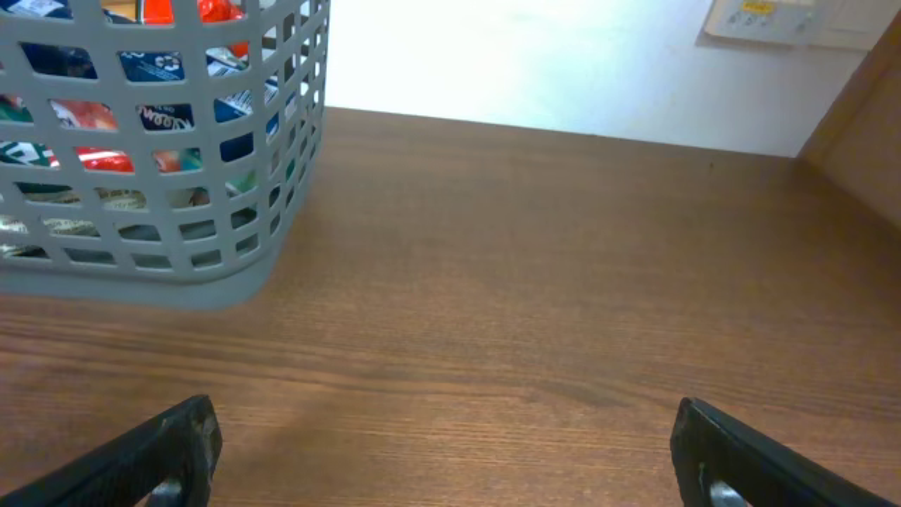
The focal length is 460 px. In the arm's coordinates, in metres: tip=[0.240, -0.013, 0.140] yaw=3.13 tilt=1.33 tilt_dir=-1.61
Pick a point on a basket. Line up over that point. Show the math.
Basket: pixel (155, 247)
Spot straight below the gripper: below the image
Error right in the image ≈ -0.156 m
Error up in the image ≈ 0.147 m
Image right, in the arm's axes = (cos(yaw), sin(yaw)) = (cos(3.13), sin(3.13)) = (-1.000, 0.012)
Image up, in the arm's axes = (-sin(yaw), cos(yaw)) = (-0.012, -1.000)
Move = error right * image right + error up * image up = -0.156 * (-1.000, 0.012) + 0.147 * (-0.012, -1.000) = (0.154, -0.149) m
New position = tip + move = (0.240, -0.013) + (0.154, -0.149) = (0.394, -0.162) m
Length of the move = sqrt(0.154^2 + (-0.149)^2) = 0.214 m
Lined up before moving (within 0.02 m)? 0.214 >= 0.02, so no
